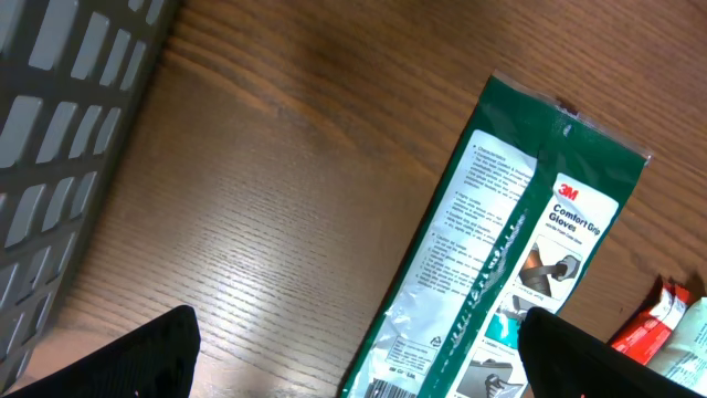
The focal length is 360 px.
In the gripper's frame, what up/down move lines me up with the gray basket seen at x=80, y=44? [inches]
Shift 2.6 inches up.

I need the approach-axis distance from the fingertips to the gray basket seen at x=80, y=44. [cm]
7.6 centimeters in the pointing direction.

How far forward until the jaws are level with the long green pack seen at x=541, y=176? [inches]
6.5 inches along the approach axis.

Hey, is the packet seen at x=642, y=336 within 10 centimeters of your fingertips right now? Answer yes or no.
No.

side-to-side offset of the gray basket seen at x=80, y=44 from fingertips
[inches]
Roughly 4.1 inches left.

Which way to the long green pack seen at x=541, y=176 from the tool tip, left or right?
From what I can see, right.

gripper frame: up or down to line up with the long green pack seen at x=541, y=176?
You'd move down.

